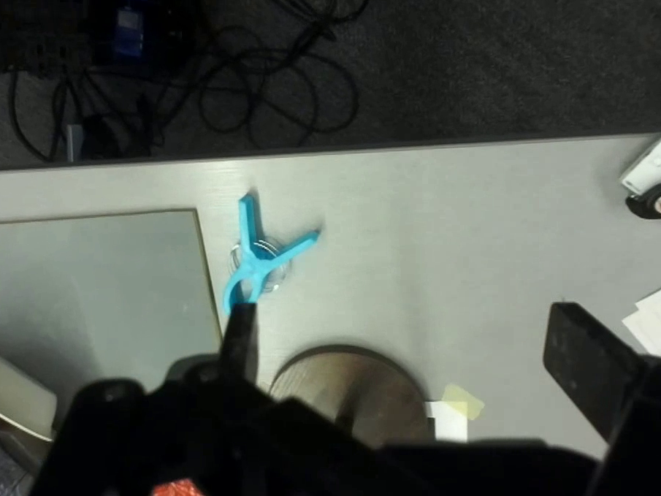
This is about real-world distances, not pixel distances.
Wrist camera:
distance the spot at pixel column 607, row 229 and the spot at pixel column 432, row 216 -> about 146 mm
For this image, is the camera closer to the spot at pixel column 646, row 52 or not, when compared with the spot at pixel column 44, row 134? -> yes
i need the depth for the spot at pixel column 432, row 216 -> about 491 mm
From this vantage point, how far off is the spot at pixel column 607, row 229? -> about 476 mm
